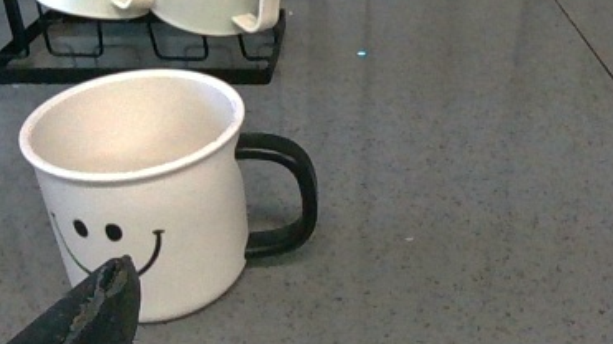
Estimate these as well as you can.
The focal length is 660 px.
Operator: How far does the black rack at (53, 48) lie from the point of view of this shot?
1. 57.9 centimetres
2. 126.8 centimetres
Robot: 1. 57.9 centimetres
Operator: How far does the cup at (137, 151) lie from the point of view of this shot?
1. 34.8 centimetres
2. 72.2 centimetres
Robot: 1. 34.8 centimetres
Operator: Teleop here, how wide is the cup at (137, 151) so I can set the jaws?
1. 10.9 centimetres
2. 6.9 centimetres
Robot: 1. 10.9 centimetres
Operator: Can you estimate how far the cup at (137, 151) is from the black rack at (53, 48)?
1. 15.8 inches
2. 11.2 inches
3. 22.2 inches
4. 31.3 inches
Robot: 2. 11.2 inches
